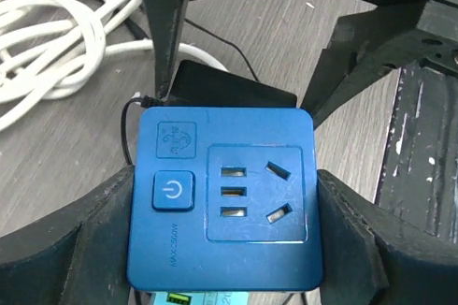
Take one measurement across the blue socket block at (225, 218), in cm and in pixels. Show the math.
True span: about 5.6 cm
Edge pixels: (225, 108), (225, 290)
Apparent span = 290 - 108 = 182 px
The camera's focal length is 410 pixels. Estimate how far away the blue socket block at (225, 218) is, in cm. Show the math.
Distance from the camera = focal length * true span / apparent span = 410 * 5.6 / 182 = 12.6 cm
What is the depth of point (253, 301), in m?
0.25
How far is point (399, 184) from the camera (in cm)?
30.6
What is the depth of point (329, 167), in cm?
30.2
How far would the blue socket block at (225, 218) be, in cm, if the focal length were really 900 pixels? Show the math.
Distance from the camera = focal length * true span / apparent span = 900 * 5.6 / 182 = 27.7 cm
